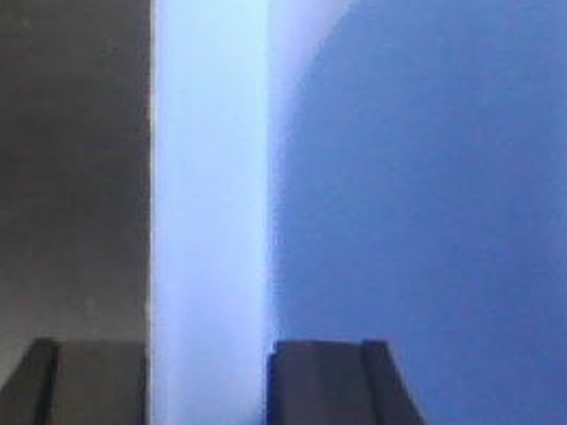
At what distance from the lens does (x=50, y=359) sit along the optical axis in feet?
0.327

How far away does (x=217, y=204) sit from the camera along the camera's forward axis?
0.337ft

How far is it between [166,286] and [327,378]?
1.7 centimetres

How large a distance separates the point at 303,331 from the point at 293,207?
2.1 centimetres

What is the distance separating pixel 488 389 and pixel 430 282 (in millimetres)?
20

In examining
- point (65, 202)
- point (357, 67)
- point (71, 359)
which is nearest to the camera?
point (71, 359)

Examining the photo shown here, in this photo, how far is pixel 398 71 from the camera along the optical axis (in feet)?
0.593

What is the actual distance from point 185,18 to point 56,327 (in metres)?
0.262

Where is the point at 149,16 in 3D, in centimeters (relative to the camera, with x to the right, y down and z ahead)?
(-4.8, -7.1, 37.6)

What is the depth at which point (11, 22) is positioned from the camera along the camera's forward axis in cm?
36.5

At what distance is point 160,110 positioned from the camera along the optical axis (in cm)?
10.3

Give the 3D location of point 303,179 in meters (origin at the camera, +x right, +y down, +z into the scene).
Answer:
(0.003, -0.005, 0.175)

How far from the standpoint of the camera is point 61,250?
0.350m

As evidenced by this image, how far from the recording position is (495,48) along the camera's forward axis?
0.187 m

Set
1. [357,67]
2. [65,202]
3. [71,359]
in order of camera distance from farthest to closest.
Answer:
[65,202] > [357,67] > [71,359]

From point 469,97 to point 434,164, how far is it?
13 mm

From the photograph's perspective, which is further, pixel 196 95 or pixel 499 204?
pixel 499 204

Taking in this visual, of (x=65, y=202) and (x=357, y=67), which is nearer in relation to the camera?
(x=357, y=67)

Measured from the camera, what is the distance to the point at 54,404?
3.66 inches

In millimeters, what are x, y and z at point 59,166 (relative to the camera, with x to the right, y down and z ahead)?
(-77, -16, 356)

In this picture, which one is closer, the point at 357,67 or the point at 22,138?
the point at 357,67

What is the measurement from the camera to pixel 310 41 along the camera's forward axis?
0.173 meters
